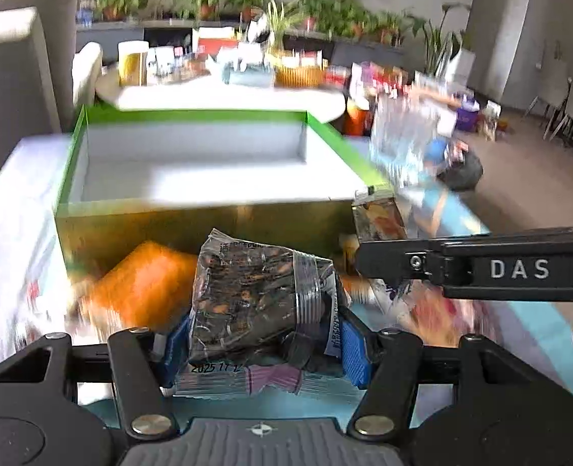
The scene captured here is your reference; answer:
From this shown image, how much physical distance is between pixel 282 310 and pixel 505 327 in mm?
275

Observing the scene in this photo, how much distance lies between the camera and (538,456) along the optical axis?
0.045 metres

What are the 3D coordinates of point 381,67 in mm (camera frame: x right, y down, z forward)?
(777, -1310, 2765)

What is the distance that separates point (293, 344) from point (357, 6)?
2.977m

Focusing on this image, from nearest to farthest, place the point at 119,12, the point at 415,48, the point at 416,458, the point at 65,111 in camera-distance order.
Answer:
the point at 416,458, the point at 65,111, the point at 119,12, the point at 415,48

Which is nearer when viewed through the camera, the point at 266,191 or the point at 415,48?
the point at 266,191

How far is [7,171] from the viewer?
14.09 inches

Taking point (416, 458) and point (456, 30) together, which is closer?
point (416, 458)

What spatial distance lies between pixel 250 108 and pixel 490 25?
422.9cm

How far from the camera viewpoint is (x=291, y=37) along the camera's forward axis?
2.385m

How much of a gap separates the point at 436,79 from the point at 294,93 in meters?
2.411

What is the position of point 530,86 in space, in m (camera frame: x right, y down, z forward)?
(3.034, -1.766, 3.721)

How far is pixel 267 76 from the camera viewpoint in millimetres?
1022

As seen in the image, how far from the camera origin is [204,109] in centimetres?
41.7

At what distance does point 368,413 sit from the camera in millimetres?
66

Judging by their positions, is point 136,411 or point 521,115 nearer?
point 136,411

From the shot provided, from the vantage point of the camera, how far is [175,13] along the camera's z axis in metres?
2.163

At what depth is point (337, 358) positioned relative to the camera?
4.97 inches

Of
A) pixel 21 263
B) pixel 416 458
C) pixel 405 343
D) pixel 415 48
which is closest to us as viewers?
pixel 416 458

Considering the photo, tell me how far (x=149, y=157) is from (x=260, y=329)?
358mm

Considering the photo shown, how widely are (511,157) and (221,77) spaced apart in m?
2.382

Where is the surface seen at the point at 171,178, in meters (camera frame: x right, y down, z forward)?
(-0.125, -0.059, 0.398)

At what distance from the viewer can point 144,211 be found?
9.56 inches
